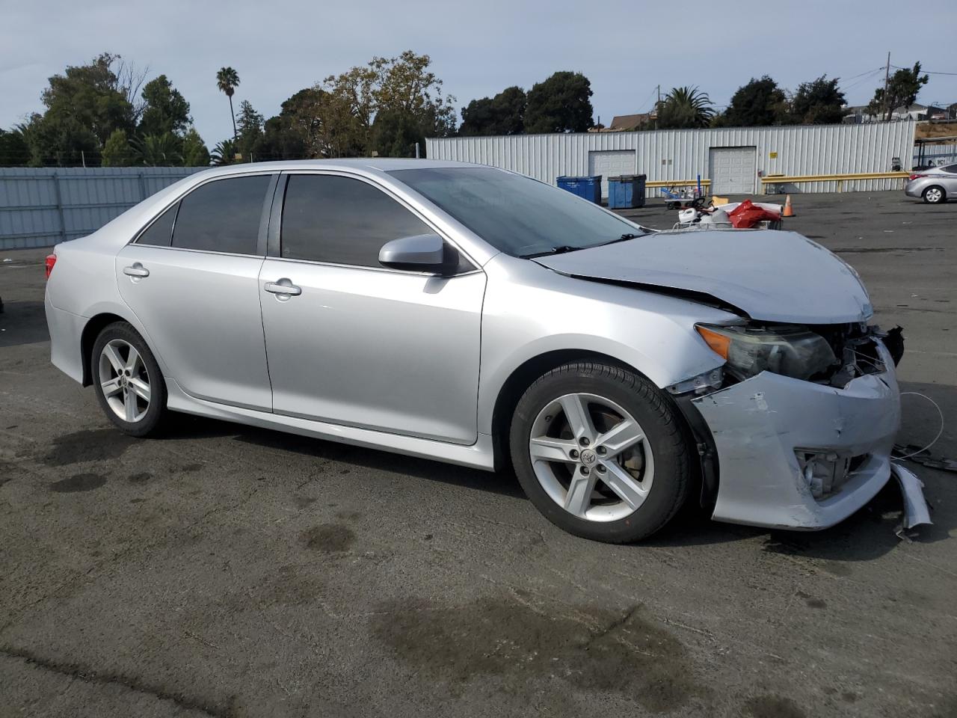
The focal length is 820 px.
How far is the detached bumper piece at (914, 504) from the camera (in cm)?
334.9
